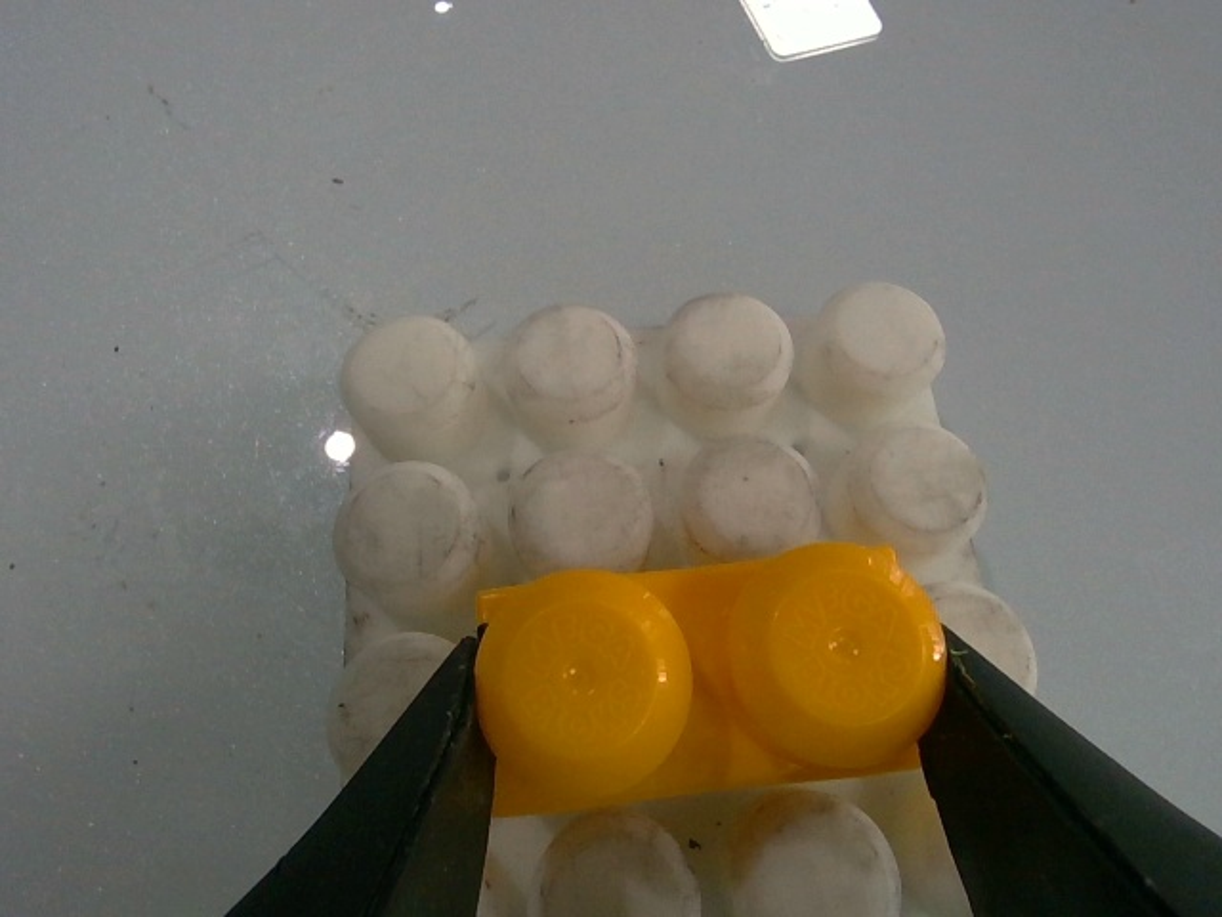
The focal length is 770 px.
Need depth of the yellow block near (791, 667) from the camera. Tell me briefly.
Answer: The yellow block near (791, 667) lies at roughly 8.6 cm from the camera.
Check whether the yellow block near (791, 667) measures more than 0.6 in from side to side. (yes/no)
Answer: yes
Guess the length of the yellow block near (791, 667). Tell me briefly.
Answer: From one end to the other, the yellow block near (791, 667) is roughly 5.3 cm.
